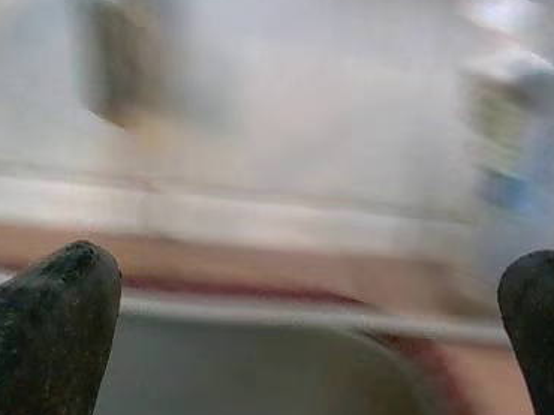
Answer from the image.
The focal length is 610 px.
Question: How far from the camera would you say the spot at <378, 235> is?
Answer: 47.1 cm.

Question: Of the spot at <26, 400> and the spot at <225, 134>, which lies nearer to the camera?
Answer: The spot at <26, 400>.

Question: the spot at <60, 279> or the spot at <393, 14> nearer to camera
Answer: The spot at <60, 279>.

